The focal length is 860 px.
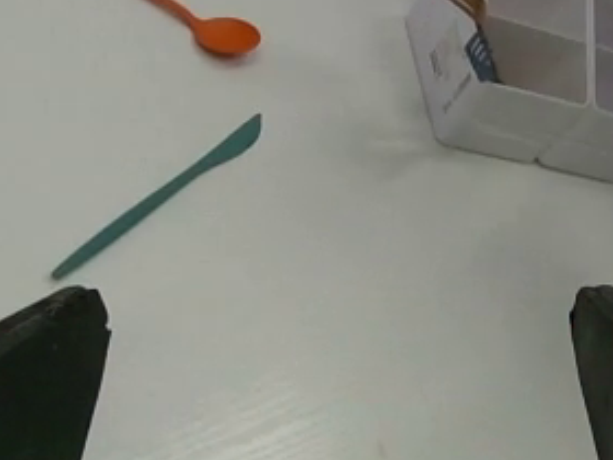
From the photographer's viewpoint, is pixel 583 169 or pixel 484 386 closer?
pixel 484 386

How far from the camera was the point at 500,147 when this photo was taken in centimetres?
63.8

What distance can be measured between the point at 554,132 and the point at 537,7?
0.099 meters

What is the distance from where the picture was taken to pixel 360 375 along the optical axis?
19.17 inches

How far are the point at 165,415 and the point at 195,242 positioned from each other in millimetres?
107

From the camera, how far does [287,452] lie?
443mm

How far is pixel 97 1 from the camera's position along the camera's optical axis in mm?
570

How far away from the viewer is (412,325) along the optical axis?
1.716 ft

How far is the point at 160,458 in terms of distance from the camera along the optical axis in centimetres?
41.4

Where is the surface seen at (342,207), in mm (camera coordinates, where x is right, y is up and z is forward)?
(24, 15, 555)

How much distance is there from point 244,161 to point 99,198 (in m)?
0.099

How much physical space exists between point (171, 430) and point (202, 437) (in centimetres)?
1.5

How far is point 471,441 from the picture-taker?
0.493 metres

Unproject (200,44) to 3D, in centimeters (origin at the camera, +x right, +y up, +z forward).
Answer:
(-7.1, 12.6, 58.4)

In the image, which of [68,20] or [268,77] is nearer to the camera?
[68,20]

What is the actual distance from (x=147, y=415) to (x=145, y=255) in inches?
3.62

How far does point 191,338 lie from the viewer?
0.457 m

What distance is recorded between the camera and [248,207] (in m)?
0.523

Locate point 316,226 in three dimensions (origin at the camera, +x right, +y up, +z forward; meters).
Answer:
(0.007, 0.002, 0.536)

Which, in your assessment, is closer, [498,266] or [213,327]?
[213,327]

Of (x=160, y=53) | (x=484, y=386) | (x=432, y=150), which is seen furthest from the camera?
(x=432, y=150)

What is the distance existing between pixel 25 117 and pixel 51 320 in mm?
392

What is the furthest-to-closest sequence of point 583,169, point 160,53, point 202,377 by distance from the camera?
point 583,169 > point 160,53 > point 202,377
